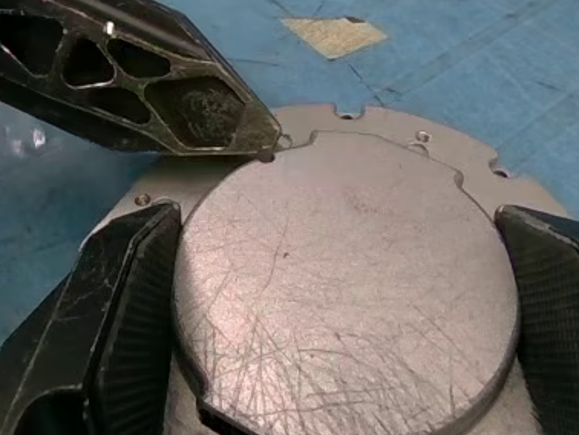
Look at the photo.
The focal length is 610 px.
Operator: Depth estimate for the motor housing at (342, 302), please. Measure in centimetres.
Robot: 9.3
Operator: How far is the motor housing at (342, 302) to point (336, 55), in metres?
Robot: 0.122
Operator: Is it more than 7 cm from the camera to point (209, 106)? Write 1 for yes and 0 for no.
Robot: 1
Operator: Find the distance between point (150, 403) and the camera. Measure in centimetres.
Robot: 8.2
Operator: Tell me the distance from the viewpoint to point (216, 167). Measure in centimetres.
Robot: 11.1
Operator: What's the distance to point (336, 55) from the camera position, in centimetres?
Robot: 19.5
